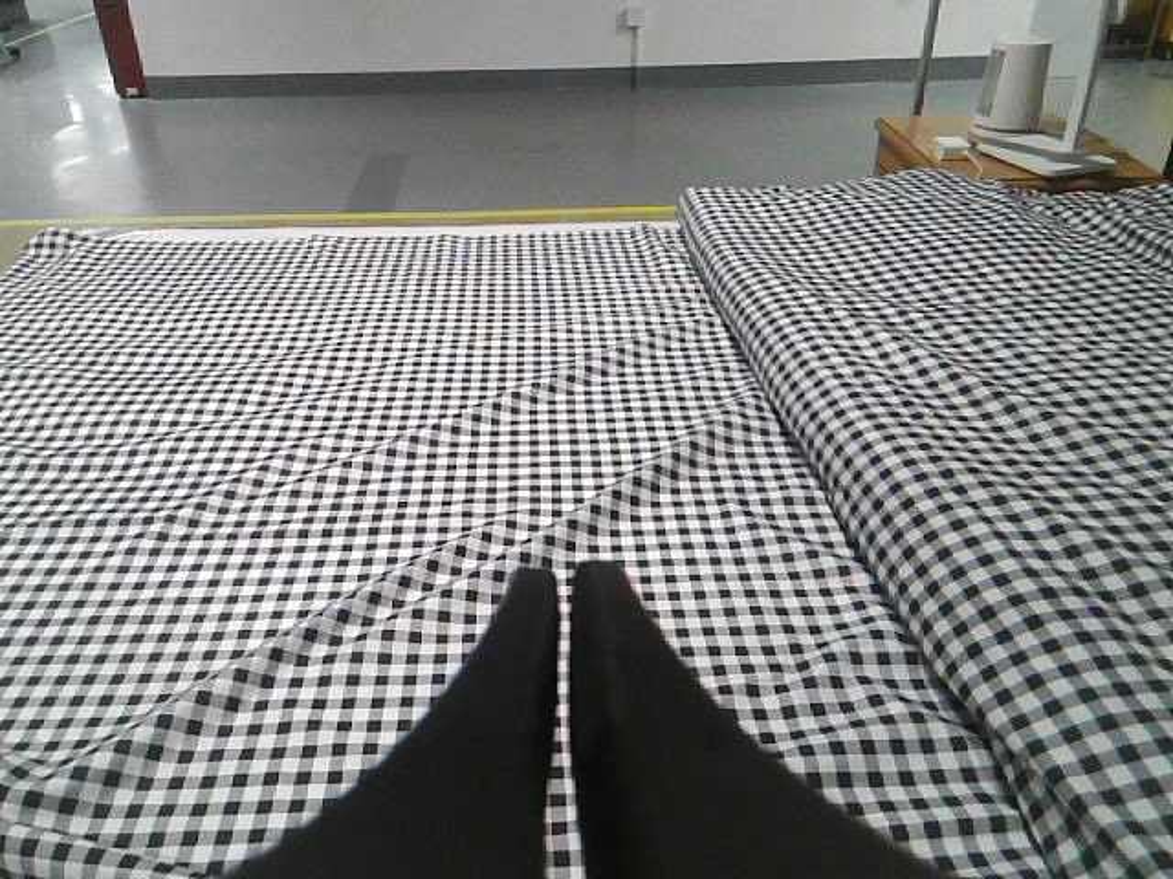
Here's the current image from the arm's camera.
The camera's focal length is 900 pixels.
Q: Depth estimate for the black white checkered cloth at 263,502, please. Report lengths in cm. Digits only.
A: 84.6
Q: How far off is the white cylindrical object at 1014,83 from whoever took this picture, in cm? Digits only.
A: 179.3
